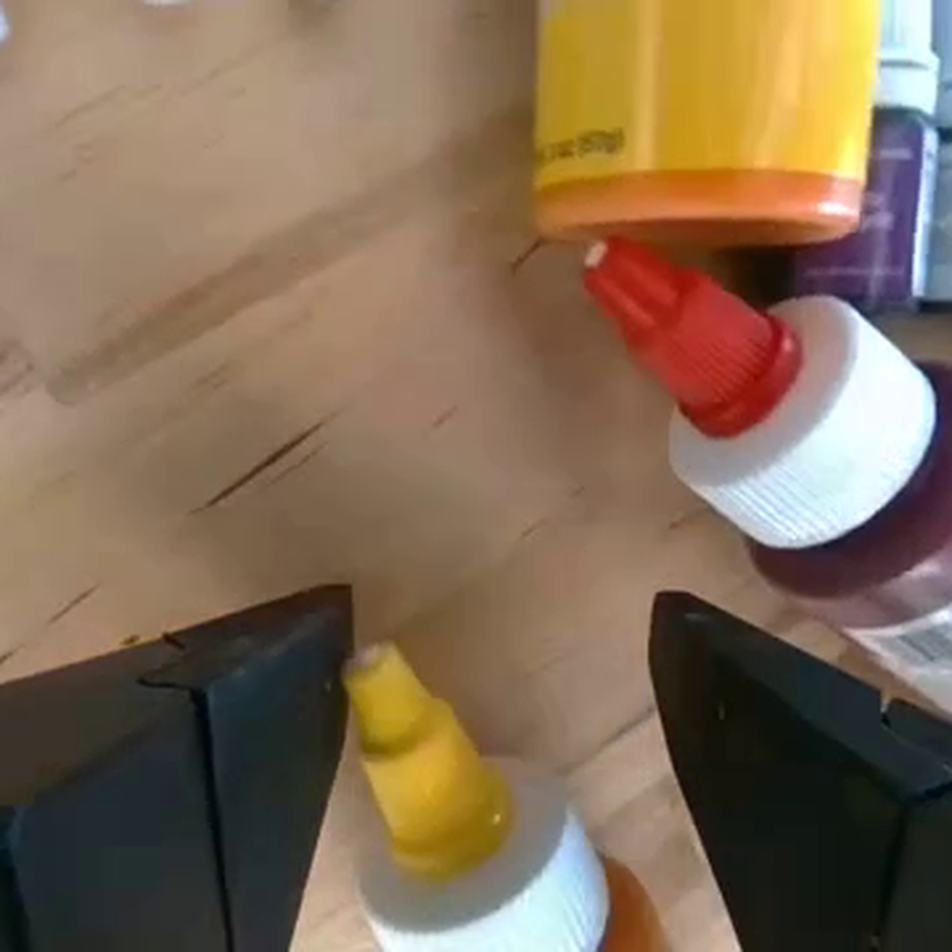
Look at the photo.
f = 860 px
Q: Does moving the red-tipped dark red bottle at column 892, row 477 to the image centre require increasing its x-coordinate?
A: no
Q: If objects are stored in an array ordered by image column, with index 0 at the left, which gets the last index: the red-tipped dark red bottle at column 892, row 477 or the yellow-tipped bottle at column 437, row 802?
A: the red-tipped dark red bottle
